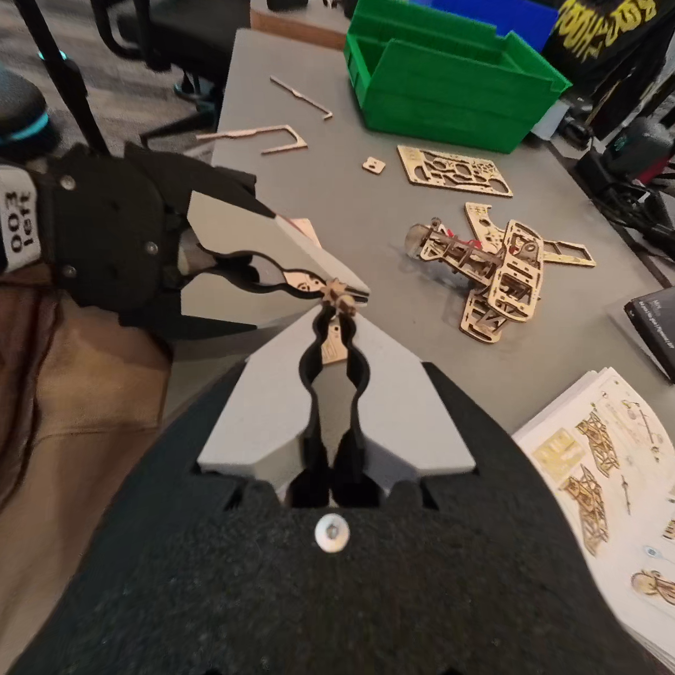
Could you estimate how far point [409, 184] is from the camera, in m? 0.384 m
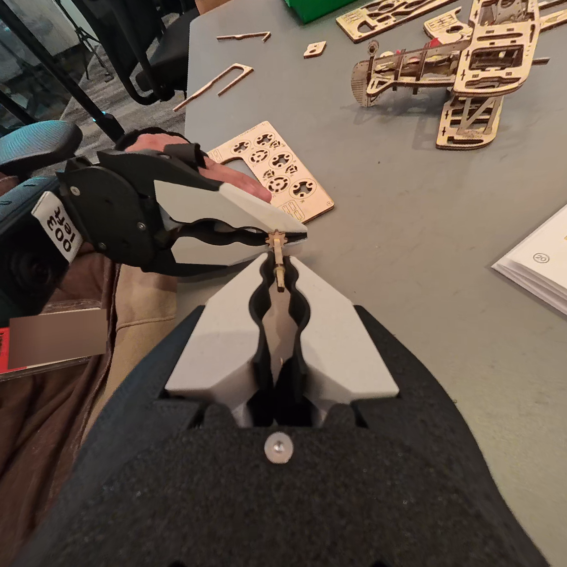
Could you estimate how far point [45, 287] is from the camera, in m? 0.127 m
